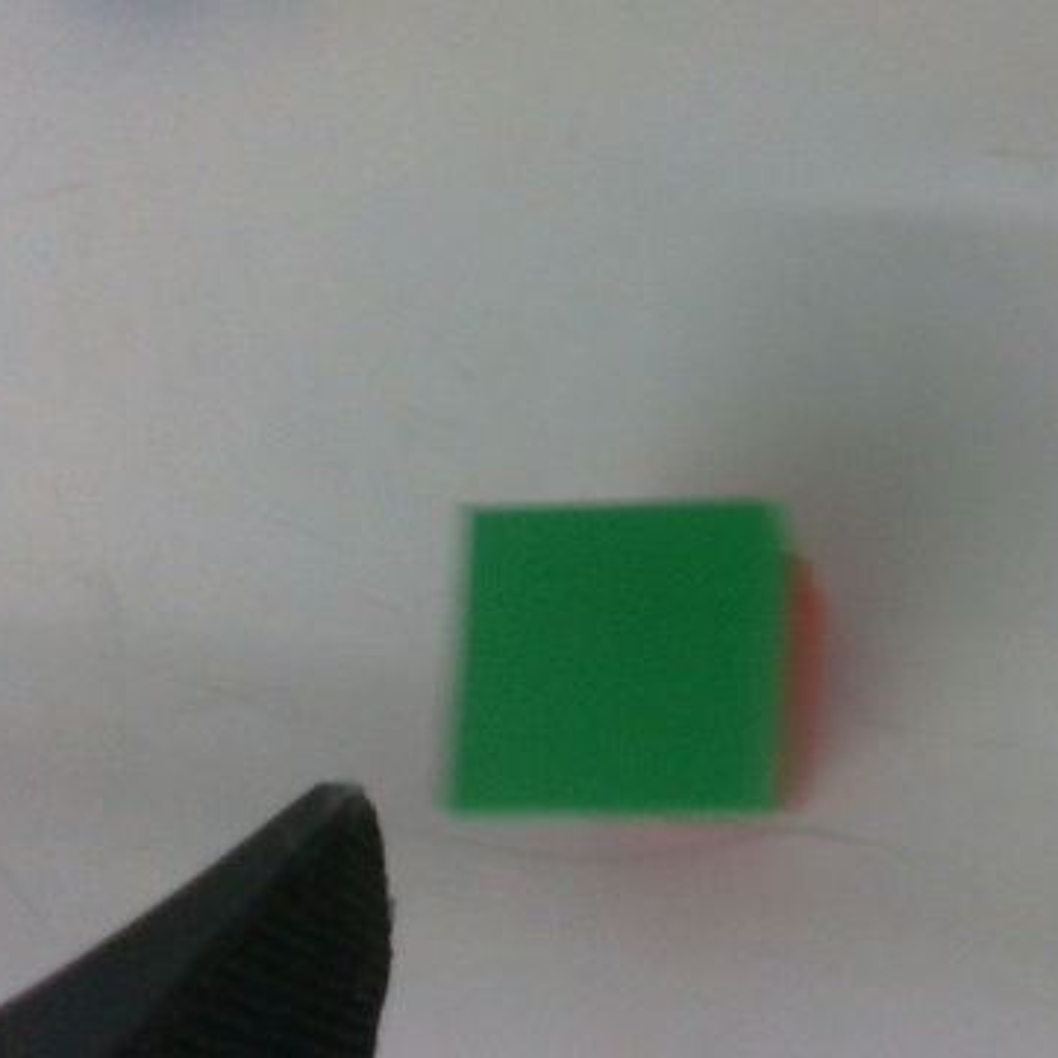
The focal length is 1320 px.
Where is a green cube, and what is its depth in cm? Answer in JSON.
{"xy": [618, 695], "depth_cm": 20.2}
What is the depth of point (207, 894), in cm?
9.4
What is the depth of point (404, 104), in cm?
34.9
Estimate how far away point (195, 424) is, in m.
0.34
